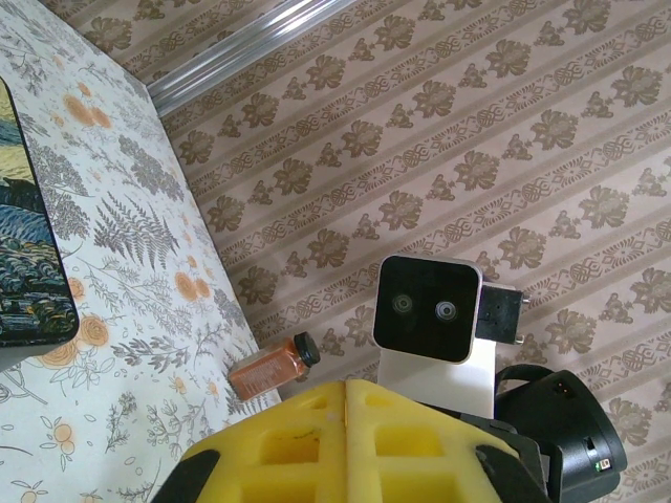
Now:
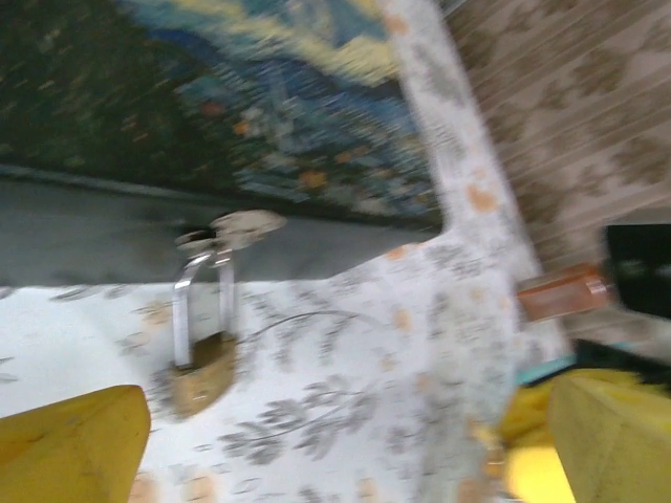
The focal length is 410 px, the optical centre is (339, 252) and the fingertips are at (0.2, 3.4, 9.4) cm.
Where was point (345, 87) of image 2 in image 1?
out of view
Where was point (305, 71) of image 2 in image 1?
out of view
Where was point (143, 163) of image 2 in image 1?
out of view
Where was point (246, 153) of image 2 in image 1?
out of view
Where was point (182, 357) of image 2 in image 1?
out of view
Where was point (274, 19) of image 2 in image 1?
out of view
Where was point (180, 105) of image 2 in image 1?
out of view
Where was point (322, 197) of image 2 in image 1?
out of view
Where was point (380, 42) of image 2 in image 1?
[9, 145]
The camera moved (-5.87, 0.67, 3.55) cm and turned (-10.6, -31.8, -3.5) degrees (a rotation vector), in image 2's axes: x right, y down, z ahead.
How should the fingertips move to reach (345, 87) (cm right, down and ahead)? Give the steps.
Match in image 1: out of view, so can't triangulate
Depth by eye ≈ 18.3 cm
Right of the camera = (x − centre x) × depth / focal length = (345 − 339) × 18.3 / 410 = 0.3 cm
Down from the camera = (y − centre y) × depth / focal length = (87 − 252) × 18.3 / 410 = -7.4 cm
Offset = (right, down, depth) − fingertips = (0.3, -7.4, 18.3) − (0.2, 3.4, 9.4) = (0.1, -10.8, 8.9) cm
Between the fingers? no
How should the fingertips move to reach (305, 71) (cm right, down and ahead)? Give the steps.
Match in image 1: out of view, so can't triangulate
Depth by eye ≈ 16.4 cm
Right of the camera = (x − centre x) × depth / focal length = (305 − 339) × 16.4 / 410 = -1.4 cm
Down from the camera = (y − centre y) × depth / focal length = (71 − 252) × 16.4 / 410 = -7.2 cm
Offset = (right, down, depth) − fingertips = (-1.4, -7.2, 16.4) − (0.2, 3.4, 9.4) = (-1.6, -10.6, 7.0) cm
Between the fingers? no
